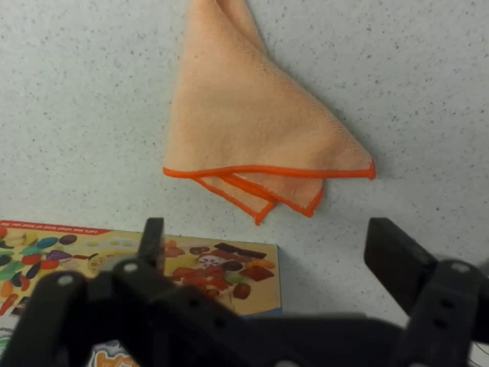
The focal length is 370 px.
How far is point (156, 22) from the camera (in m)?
0.264
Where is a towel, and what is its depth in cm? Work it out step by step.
Pixel: (260, 141)
Endpoints: (181, 58), (309, 216)
Size in pixels = sqrt((309 - 181)^2 + (216 - 58)^2) = 203 px
Physical size ≈ 15.7 cm
Depth = focal length * physical size / size in pixels = 370 * 15.7 / 203 = 28.6 cm
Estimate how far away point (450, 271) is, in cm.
11.2
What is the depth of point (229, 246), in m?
0.341
